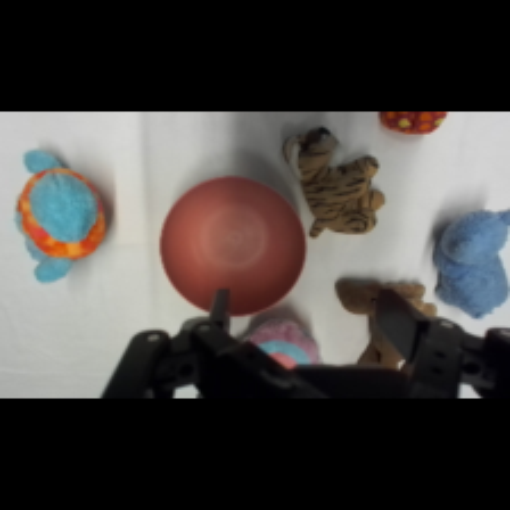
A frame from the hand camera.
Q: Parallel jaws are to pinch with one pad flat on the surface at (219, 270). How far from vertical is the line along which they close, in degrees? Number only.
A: 19
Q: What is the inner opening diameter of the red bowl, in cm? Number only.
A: 16.8
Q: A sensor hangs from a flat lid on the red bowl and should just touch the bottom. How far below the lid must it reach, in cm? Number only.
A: 5.1
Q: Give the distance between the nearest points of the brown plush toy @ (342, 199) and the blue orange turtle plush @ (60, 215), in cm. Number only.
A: 21.7
